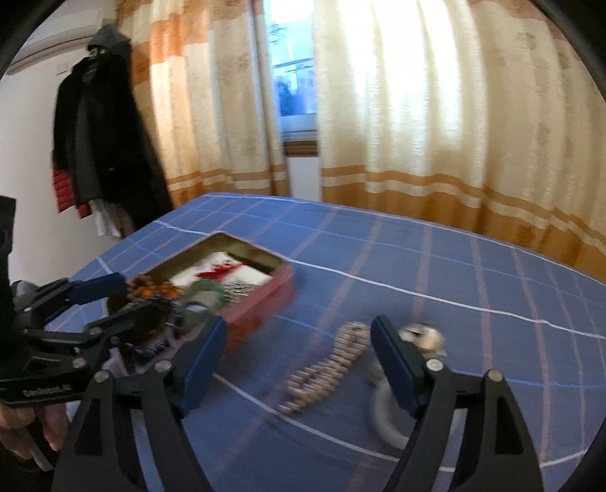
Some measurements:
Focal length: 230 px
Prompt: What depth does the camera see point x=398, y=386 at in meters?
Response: Around 0.073 m.

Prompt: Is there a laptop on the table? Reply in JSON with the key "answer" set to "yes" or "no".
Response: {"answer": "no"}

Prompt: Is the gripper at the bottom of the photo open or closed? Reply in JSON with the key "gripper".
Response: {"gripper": "open"}

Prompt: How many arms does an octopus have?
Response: An octopus has eight arms.

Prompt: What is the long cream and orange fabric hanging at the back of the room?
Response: Window curtains

